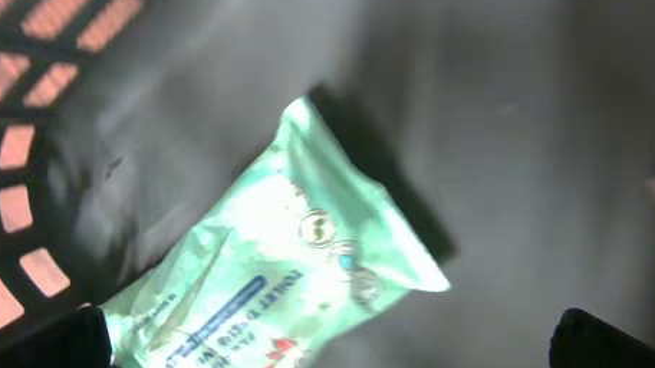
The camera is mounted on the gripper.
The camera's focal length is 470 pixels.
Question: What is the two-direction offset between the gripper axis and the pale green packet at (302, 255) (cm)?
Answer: Go 0.8 cm to the left and 2.9 cm down.

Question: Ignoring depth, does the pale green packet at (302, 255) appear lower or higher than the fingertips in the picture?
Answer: The pale green packet at (302, 255) is higher in the picture.

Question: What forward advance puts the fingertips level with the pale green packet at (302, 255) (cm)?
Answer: 6.6 cm more.

